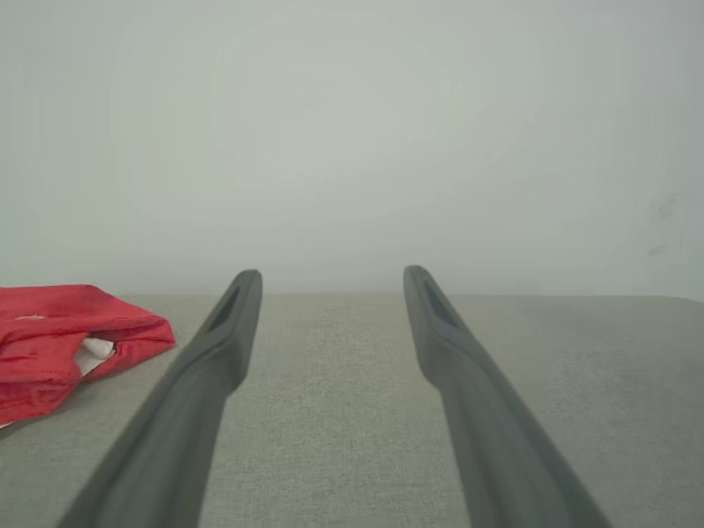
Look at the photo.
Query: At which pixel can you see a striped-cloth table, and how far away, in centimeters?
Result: I can't spot any striped-cloth table.
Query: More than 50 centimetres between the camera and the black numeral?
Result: I don't see the black numeral anywhere in the frame.
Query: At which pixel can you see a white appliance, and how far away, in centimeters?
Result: There isn't a white appliance in this view.
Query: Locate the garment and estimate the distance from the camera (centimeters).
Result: (7,351), 26.8 centimetres
